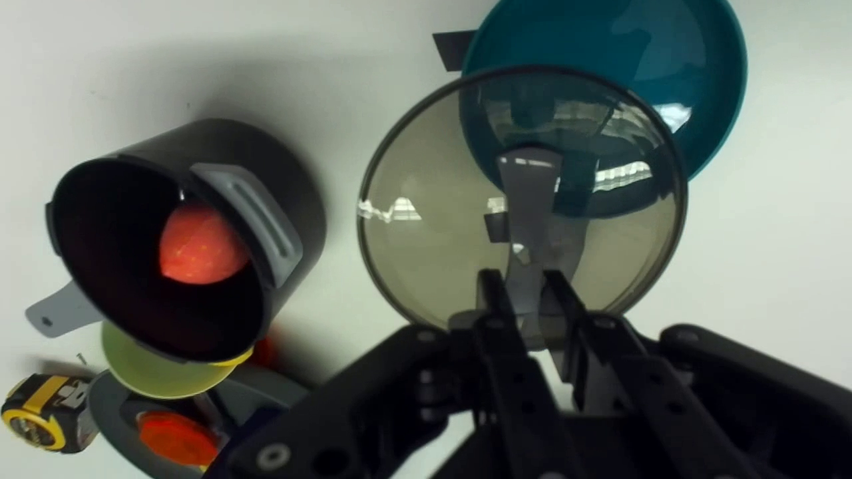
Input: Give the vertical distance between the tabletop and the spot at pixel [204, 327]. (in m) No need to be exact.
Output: It's 0.07 m up.
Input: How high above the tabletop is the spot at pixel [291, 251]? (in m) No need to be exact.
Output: It's 0.08 m up.
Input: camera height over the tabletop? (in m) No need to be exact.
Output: It's 0.24 m up.
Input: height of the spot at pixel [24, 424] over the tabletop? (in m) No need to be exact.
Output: Its height is 0.05 m.
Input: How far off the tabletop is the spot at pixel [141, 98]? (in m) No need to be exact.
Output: Its height is 0.00 m.
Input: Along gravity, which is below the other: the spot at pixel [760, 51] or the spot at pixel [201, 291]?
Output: It's the spot at pixel [760, 51].
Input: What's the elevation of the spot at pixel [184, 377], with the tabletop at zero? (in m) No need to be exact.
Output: Its height is 0.07 m.
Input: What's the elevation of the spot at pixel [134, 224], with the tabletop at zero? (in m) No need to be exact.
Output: It's 0.05 m up.
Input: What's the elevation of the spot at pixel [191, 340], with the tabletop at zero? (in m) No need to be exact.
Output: It's 0.08 m up.
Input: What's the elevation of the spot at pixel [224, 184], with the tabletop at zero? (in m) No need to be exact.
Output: It's 0.08 m up.
